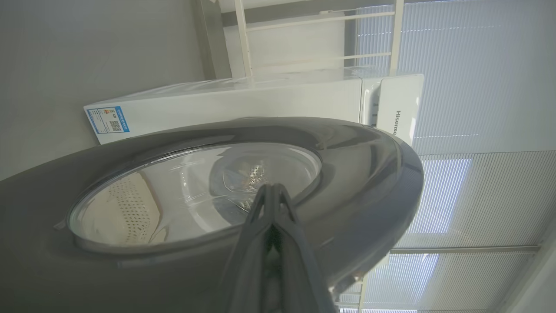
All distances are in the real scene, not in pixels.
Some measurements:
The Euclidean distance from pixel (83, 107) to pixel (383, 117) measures 69 cm.
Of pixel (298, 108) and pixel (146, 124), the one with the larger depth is pixel (146, 124).
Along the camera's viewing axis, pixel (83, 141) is 50 cm out.
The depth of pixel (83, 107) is 49 cm.
